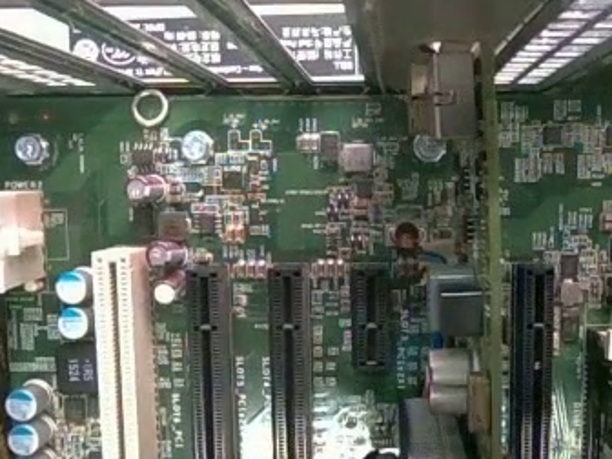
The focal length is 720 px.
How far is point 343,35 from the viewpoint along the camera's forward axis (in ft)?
0.585

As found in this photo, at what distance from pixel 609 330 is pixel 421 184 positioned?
0.189 ft

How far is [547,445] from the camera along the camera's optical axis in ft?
0.575

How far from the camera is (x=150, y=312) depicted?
0.186 metres

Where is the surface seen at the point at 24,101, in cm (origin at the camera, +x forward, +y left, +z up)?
(18.9, 6.9, 3.2)

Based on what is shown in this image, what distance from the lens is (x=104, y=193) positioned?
18.8cm

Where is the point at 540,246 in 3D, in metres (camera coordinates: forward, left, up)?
(0.176, -0.059, -0.004)

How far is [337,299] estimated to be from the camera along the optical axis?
0.603 ft

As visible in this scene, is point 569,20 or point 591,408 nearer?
point 569,20

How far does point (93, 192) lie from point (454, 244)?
92 millimetres

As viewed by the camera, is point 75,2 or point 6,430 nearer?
point 75,2

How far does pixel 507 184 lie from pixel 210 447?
0.102m

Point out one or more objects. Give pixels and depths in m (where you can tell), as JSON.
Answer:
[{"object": "motherboard", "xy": [306, 177], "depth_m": 0.182}, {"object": "gpu", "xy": [487, 359]}]

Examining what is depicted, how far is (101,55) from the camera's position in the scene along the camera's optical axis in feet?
0.471

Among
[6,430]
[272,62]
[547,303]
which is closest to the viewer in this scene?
[272,62]

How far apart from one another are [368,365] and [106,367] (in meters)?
0.063

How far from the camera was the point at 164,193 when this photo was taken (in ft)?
0.613

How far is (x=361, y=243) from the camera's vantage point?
18.2 cm
